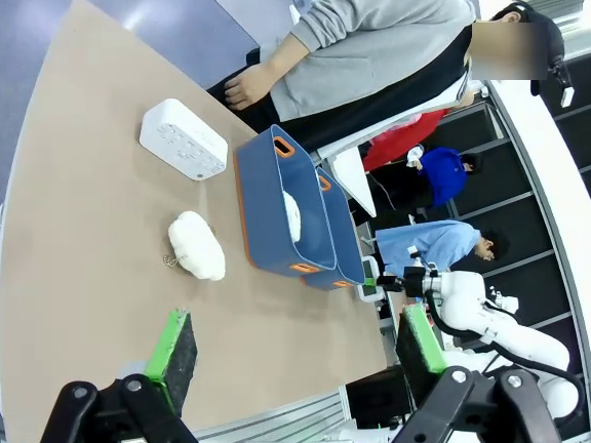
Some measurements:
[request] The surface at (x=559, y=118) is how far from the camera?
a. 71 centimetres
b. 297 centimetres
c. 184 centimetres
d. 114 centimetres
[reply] b.
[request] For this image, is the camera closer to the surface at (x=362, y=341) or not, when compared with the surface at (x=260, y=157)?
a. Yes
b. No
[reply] b.
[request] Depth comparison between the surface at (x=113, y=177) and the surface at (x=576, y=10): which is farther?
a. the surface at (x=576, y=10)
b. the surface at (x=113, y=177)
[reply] a.
